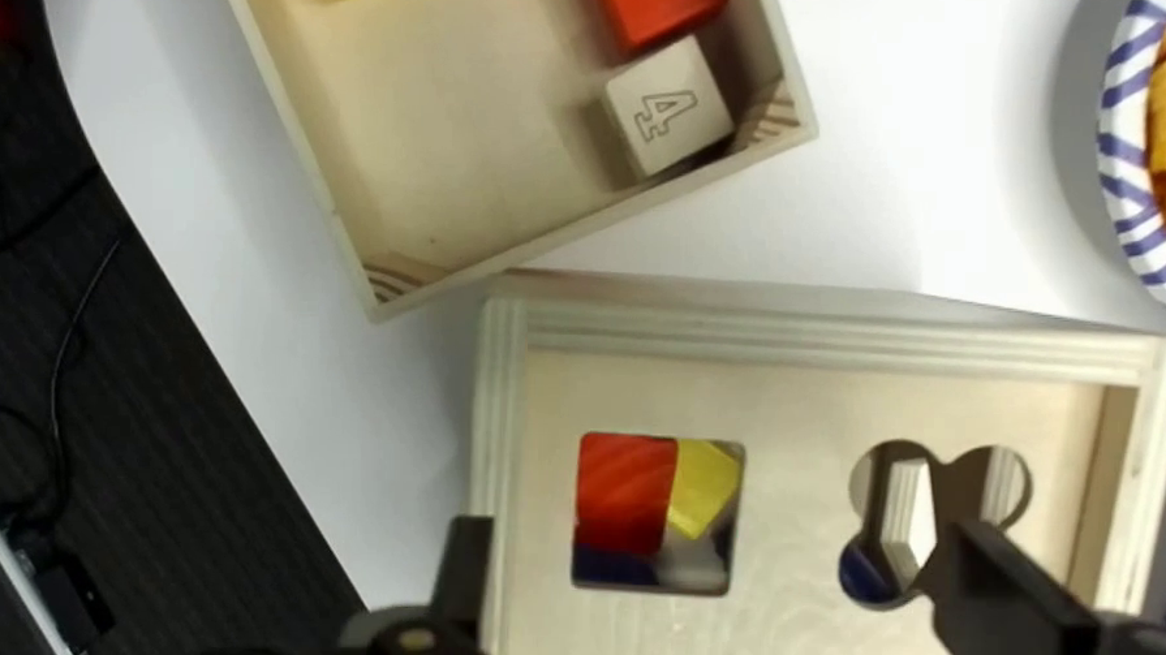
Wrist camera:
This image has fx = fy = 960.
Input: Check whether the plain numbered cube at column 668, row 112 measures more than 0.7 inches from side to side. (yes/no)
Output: Yes
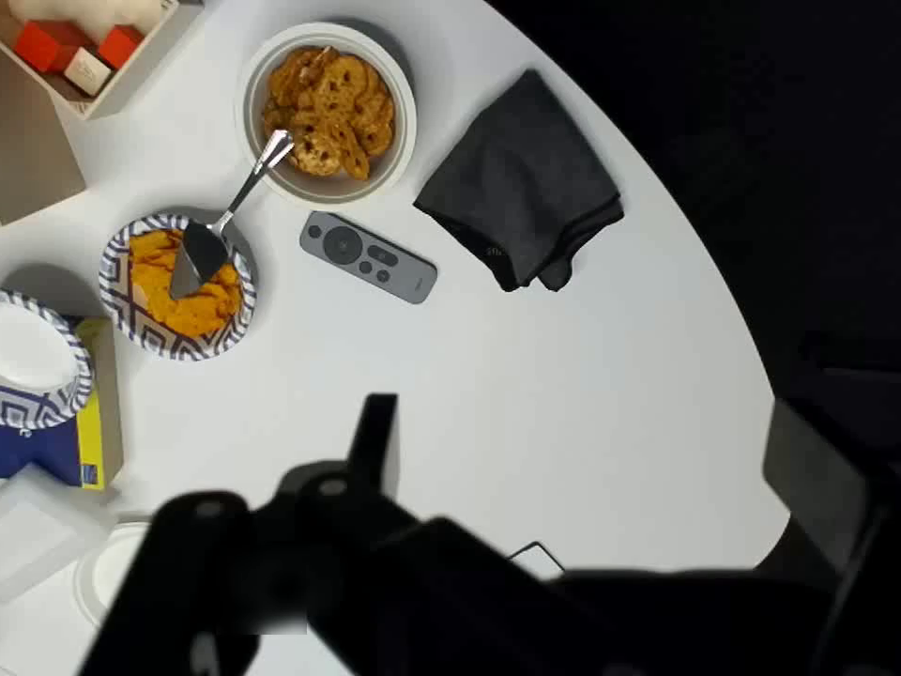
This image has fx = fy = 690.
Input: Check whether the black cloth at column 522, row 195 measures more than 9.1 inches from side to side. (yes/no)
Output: No
